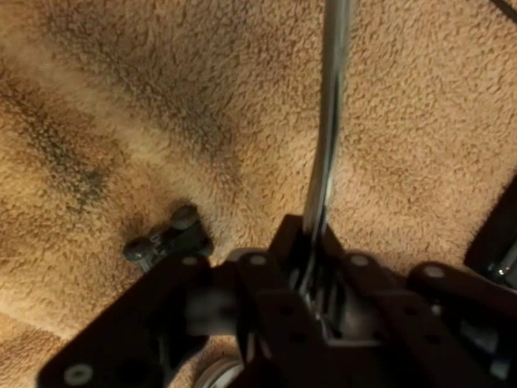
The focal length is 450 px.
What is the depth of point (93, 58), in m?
0.18
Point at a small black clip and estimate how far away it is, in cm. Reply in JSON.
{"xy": [181, 232], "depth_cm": 21.3}
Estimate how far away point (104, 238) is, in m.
0.21
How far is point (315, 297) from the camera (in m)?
0.10
